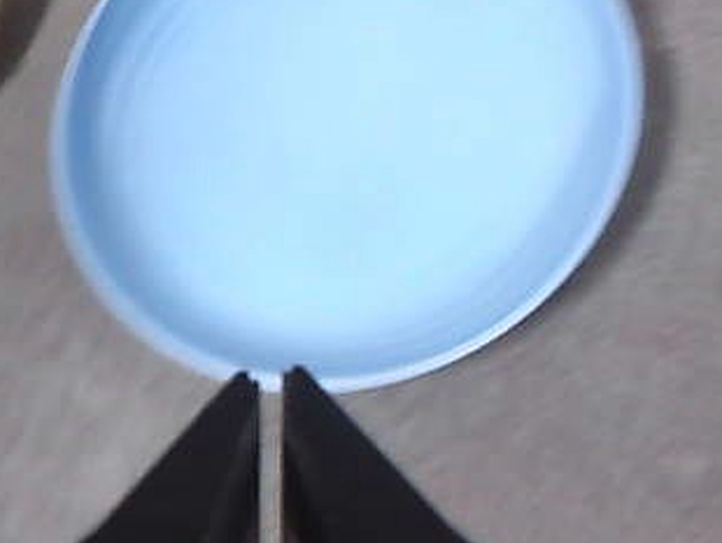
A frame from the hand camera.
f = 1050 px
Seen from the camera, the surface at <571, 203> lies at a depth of 13 inches.
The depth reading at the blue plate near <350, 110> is 15 inches.
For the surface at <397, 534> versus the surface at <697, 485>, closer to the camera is the surface at <397, 534>.
